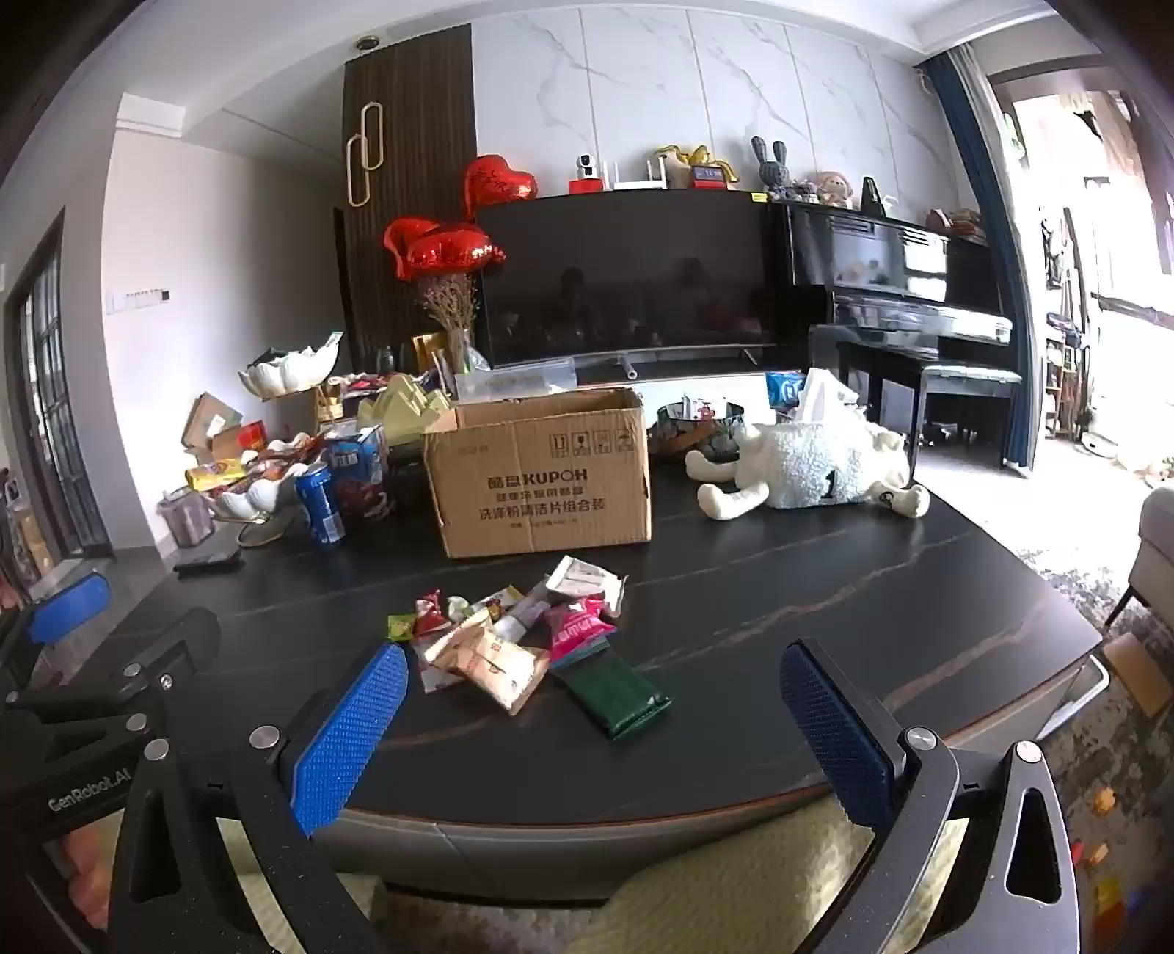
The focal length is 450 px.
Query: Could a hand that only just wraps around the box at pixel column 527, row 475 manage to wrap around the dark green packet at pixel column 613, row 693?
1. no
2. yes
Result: 2
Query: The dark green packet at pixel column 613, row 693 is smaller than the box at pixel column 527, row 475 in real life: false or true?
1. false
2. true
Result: 2
